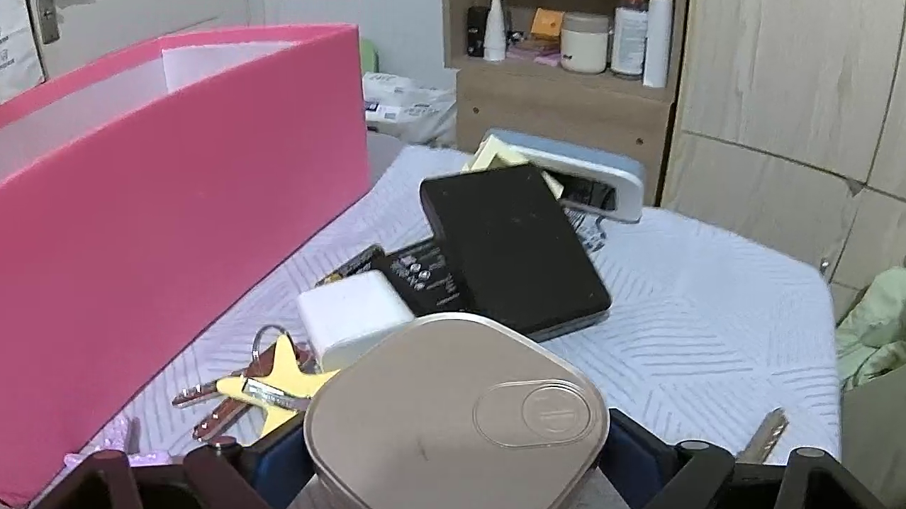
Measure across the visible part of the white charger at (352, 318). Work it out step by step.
True size ≈ 4.0 cm
Opposite edges: (307, 335), (402, 300)
Apparent size = √((402 − 307)² + (335 − 300)²) = 101 px
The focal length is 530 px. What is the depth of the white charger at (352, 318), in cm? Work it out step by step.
Distance = focal length × true size ÷ apparent size = 530 × 4.0 ÷ 101 = 21.0 cm
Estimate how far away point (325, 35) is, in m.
0.250
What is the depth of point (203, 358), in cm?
21.1
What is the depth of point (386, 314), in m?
0.202
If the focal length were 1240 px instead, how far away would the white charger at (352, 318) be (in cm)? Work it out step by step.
Distance = focal length × true size ÷ apparent size = 1240 × 4.0 ÷ 101 = 49.1 cm
